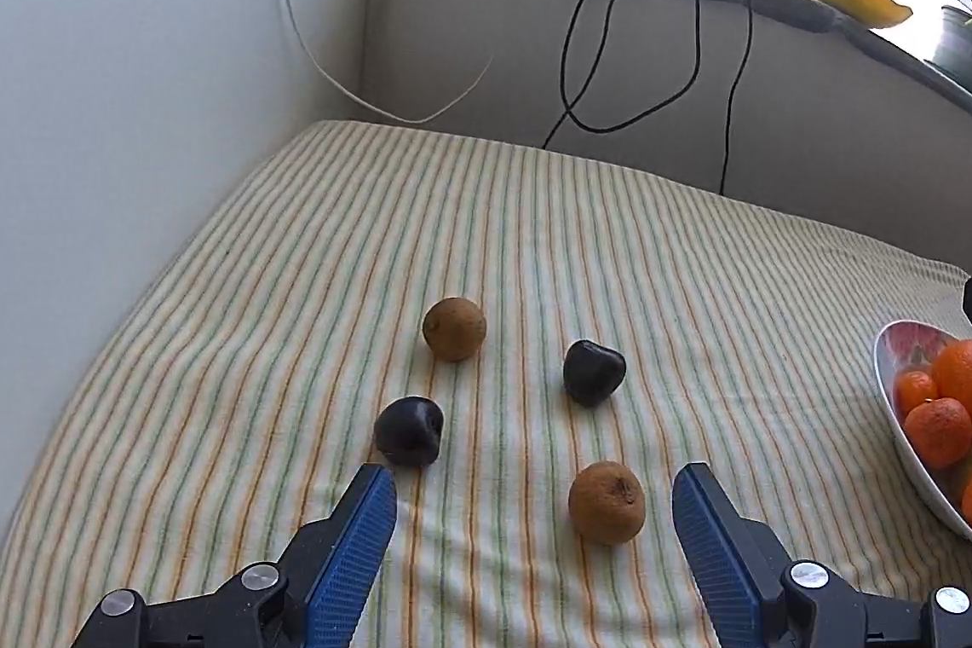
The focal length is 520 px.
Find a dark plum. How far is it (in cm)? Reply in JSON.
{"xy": [409, 430], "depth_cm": 16.4}
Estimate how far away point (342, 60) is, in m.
0.399
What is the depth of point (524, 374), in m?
0.214
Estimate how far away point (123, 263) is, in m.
0.180
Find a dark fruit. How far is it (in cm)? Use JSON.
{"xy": [594, 372], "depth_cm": 20.3}
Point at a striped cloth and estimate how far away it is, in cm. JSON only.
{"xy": [545, 246], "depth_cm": 28.8}
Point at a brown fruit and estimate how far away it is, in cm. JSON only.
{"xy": [607, 501], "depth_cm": 15.5}
